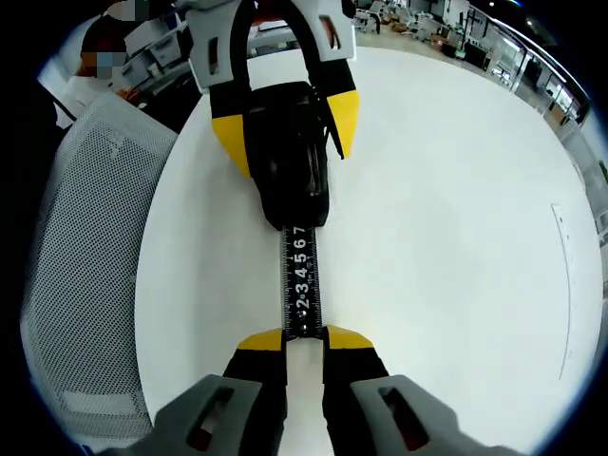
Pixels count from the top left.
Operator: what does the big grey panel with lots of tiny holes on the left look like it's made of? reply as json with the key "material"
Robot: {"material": "mesh"}
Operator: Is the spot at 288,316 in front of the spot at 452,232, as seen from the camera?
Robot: yes
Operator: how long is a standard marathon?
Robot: a marathon is about 42.2 kilometres, or 26.2 miles.
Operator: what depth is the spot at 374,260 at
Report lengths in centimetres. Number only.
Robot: 14
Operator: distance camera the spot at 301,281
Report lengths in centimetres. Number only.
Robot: 12
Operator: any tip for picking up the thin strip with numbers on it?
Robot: grip it gently by its long edges so it doesn't bend or slip.
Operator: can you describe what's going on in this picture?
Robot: two grippers with yellow parts are over a white surface, with a black numbered strip running between them. there's a grey mesh panel on the left and a person partly in view at the top left. a bright room with chairs and other clutter shows in the background.
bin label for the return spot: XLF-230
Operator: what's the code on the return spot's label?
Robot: it's XLF-230.
